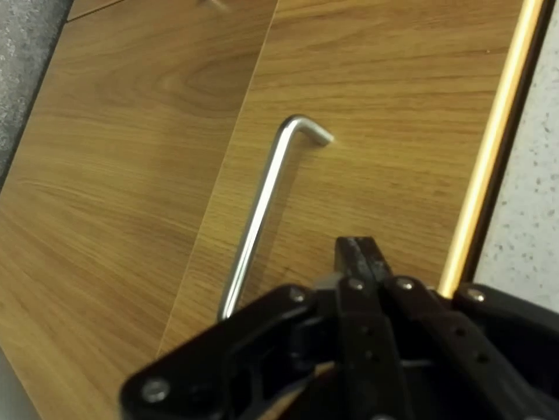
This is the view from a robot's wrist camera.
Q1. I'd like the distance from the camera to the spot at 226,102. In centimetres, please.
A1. 32.9

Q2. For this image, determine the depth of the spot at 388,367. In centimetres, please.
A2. 8.5

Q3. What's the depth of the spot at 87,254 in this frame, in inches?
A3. 16.6

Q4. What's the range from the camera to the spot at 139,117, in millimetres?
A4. 423

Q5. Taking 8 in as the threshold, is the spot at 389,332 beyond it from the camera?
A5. no

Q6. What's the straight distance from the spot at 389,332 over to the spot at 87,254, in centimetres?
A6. 39.0

